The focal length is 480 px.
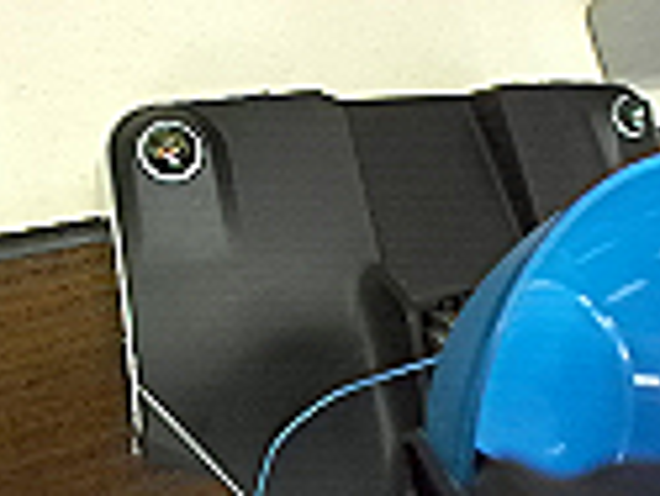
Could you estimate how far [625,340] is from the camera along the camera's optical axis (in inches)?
7.47

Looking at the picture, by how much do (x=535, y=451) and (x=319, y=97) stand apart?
0.390 meters

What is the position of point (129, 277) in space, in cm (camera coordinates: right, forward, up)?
(-16.4, 40.1, -2.4)

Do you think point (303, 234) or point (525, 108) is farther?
point (525, 108)

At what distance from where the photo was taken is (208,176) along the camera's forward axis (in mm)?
435

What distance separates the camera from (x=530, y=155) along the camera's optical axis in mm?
537

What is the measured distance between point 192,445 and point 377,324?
17.7cm

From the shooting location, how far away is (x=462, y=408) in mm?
129

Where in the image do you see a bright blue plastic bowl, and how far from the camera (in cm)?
(646, 329), 18.6 cm

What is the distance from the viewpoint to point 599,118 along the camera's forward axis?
1.894 feet

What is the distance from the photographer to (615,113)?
578mm

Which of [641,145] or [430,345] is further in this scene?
[641,145]

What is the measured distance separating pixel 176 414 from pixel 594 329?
311mm

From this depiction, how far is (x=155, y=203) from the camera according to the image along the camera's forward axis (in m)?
0.418

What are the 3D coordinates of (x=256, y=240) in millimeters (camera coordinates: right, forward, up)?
(-66, 431, 7)

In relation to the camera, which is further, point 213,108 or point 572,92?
point 572,92

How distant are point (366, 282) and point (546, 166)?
26.8cm

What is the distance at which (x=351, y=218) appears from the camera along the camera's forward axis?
45.4 cm
